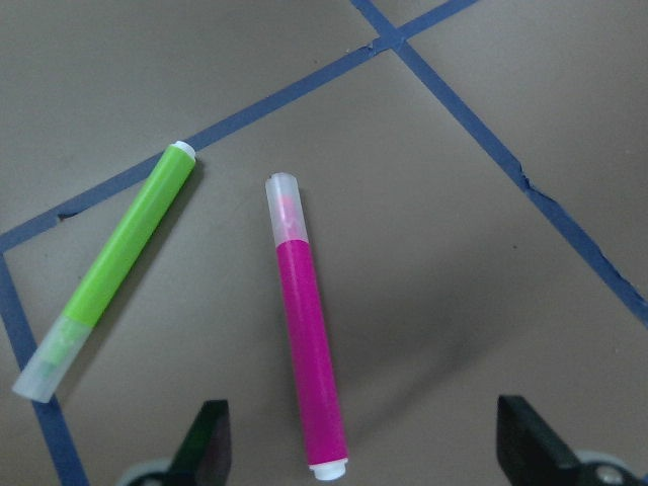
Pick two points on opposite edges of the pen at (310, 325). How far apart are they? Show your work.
Physical size ≈ 1.6 cm
Edge pixels: (287, 329), (324, 323)
Apparent size = √((324 − 287)² + (329 − 323)²) = 37 px
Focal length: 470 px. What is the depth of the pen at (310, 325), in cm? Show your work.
Depth = focal length × physical size ÷ apparent size = 470 × 1.6 ÷ 37 = 20.3 cm
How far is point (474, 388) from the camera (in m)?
0.198
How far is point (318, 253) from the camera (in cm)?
22.4
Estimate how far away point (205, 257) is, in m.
0.226
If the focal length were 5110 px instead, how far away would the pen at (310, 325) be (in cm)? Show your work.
Depth = focal length × physical size ÷ apparent size = 5110 × 1.6 ÷ 37 = 221.0 cm
